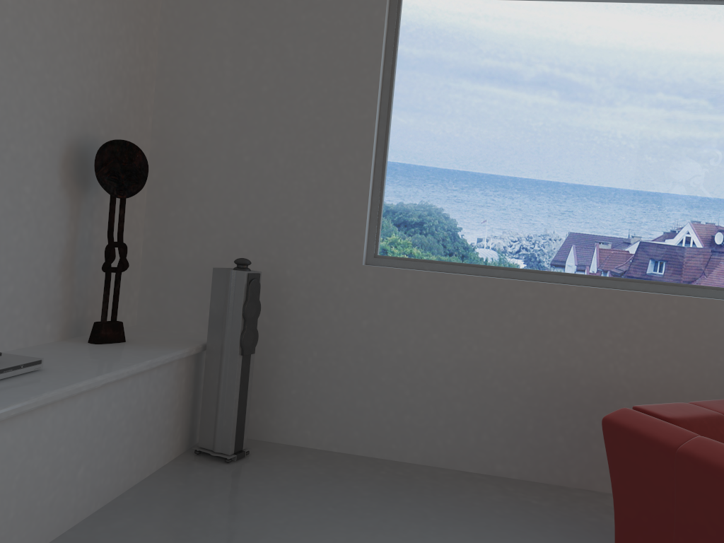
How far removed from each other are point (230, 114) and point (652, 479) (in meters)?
3.14

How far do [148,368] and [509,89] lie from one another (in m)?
2.65

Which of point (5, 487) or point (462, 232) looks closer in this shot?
point (5, 487)

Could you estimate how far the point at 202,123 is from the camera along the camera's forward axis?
13.5 feet

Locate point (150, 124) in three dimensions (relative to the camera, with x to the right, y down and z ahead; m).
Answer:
(-1.40, -0.98, 4.15)

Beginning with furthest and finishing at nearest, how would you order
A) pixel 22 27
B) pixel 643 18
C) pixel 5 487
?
1. pixel 643 18
2. pixel 22 27
3. pixel 5 487

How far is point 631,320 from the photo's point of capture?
3.66 m

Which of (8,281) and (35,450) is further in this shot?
(8,281)

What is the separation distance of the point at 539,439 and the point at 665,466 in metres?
1.42

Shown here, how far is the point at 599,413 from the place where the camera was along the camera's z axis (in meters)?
3.70

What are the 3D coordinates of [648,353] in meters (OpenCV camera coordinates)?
(1.67, 0.48, 3.65)

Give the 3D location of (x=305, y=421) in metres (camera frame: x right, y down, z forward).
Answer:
(-0.36, 0.96, 4.02)

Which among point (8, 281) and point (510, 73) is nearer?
point (8, 281)

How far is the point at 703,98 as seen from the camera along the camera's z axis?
12.1 ft

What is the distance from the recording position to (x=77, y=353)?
10.3 feet

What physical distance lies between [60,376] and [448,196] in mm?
2421

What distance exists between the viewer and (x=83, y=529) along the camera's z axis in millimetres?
2678

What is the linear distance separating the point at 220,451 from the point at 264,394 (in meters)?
0.52

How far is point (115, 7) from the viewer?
11.9 feet

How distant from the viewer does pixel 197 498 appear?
310 cm

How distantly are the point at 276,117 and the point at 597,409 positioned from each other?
2659mm

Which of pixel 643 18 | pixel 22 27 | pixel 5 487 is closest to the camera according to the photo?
pixel 5 487

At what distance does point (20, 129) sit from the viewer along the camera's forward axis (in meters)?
2.99
